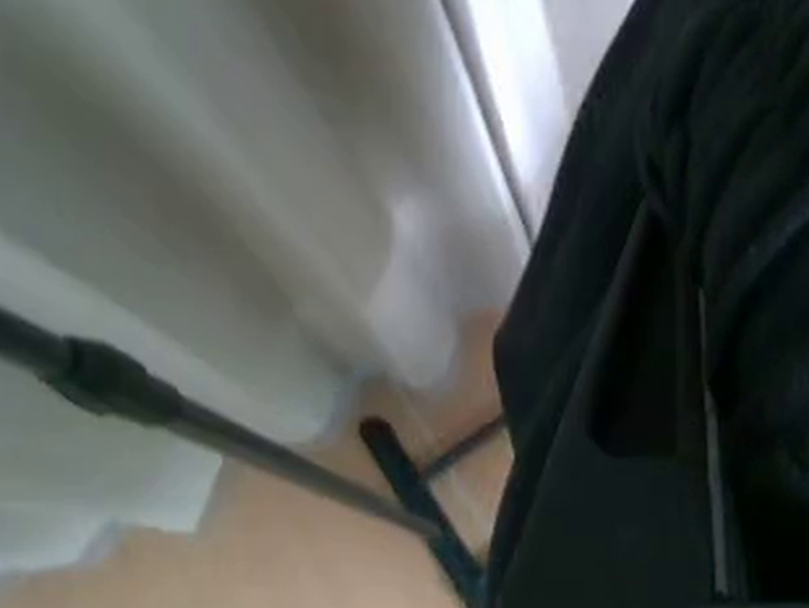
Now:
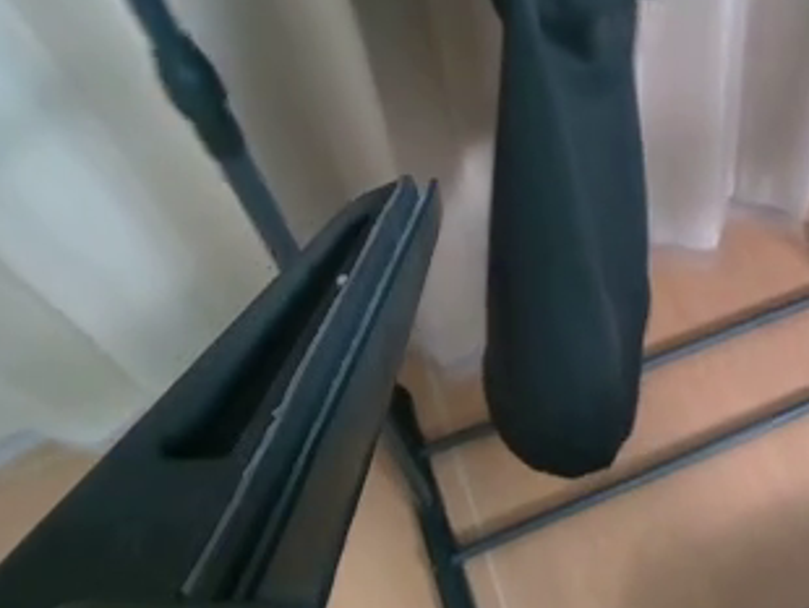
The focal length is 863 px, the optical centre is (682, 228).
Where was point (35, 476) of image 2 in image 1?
[16, 598]
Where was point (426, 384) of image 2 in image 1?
[402, 411]
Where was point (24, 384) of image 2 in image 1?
out of view
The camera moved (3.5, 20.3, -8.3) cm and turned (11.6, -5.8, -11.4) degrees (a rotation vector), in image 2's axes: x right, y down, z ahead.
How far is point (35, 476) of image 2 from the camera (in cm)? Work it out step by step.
Match in image 1: (16, 598)
Lens distortion: too large to triangulate
Estimated depth ~ 123.5 cm
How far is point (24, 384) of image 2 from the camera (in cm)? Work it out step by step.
Match in image 1: out of view, so can't triangulate
Estimated depth ~ 108.5 cm
